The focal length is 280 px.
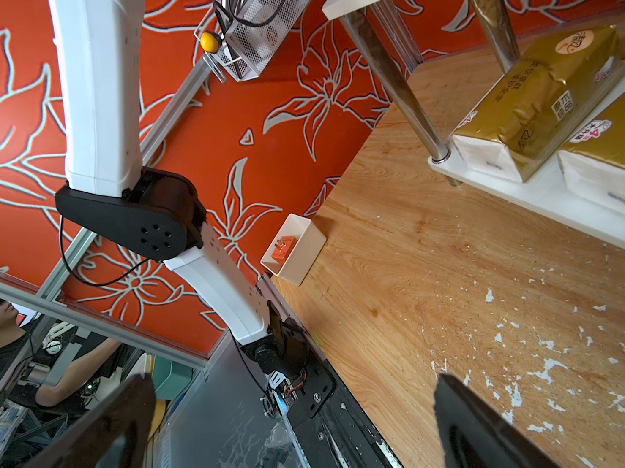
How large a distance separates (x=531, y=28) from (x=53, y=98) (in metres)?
0.967

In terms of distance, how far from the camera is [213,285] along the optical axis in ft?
1.214

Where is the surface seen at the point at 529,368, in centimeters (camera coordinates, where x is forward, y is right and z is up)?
(32.9, 23.9, -13.9)

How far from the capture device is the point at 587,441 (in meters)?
0.277

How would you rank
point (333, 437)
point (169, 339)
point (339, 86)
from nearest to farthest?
point (333, 437) < point (169, 339) < point (339, 86)

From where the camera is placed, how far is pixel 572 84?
13.14 inches

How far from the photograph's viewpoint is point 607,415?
0.910 feet

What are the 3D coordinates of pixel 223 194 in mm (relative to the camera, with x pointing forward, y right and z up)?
(726, -235, 97)

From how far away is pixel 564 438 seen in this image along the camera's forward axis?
0.286m

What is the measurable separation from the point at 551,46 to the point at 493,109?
0.091 m

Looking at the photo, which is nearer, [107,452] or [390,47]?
[107,452]

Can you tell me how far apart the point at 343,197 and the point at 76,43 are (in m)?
0.608

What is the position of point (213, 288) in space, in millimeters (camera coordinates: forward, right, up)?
(373, -134, -67)

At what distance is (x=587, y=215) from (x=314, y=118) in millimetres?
622

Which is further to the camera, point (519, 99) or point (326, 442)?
point (326, 442)

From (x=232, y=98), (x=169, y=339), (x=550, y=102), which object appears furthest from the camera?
(x=169, y=339)

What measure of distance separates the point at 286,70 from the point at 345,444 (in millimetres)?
747

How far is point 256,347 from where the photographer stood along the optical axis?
0.469 meters

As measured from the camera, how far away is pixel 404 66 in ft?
2.861

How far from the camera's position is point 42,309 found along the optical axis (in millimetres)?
556

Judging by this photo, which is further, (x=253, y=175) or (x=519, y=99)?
(x=253, y=175)

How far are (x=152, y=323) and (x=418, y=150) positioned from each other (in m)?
0.765

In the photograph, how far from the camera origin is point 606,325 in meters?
0.308
